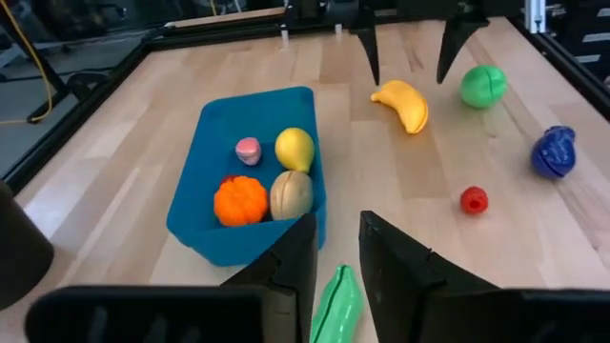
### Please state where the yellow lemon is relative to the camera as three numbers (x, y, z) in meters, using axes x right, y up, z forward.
(-0.013, 0.027, 0.321)

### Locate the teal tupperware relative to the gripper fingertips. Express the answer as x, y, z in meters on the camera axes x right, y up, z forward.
(-0.111, -0.012, 0.197)

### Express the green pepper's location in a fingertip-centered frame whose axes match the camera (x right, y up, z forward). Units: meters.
(0.009, -0.067, 0.102)

